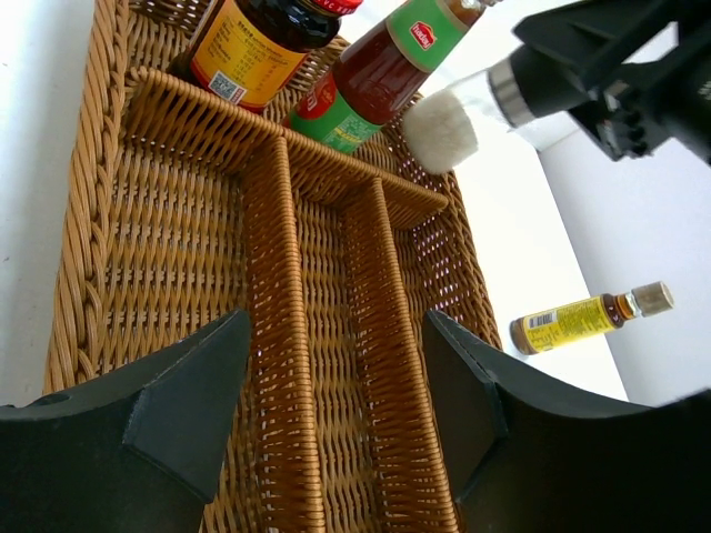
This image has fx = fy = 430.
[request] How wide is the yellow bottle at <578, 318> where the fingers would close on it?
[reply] 3.6 centimeters
